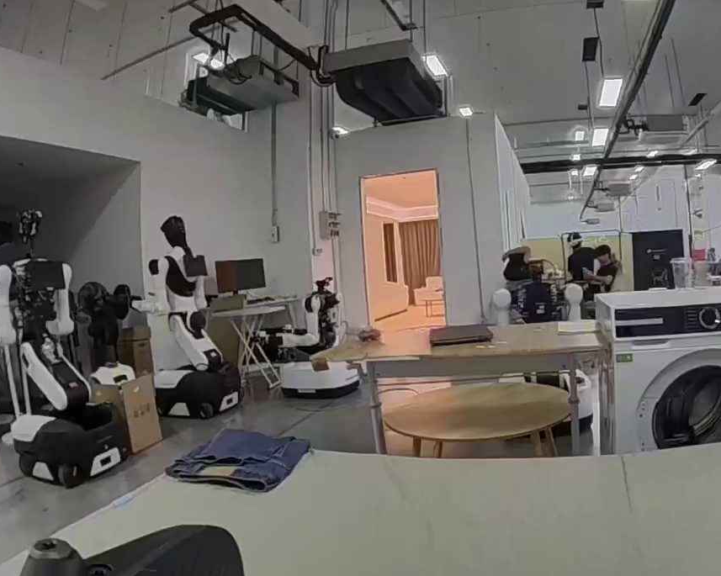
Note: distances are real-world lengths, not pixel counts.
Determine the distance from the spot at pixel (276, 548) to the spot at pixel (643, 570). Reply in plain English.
The spot at pixel (643, 570) lies at a distance from the spot at pixel (276, 548) of about 0.5 metres.
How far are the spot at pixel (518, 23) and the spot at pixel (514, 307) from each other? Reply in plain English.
The straight-line distance between the spot at pixel (518, 23) and the spot at pixel (514, 307) is 6.3 metres.
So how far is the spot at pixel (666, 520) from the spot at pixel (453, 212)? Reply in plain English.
As the crow flies, the spot at pixel (666, 520) to the spot at pixel (453, 212) is 5.9 metres.
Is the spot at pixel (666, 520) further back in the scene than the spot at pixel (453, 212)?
No.
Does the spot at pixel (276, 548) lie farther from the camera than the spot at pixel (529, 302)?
No.
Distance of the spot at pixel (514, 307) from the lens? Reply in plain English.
Looking through the camera, the spot at pixel (514, 307) is about 2.8 metres away.
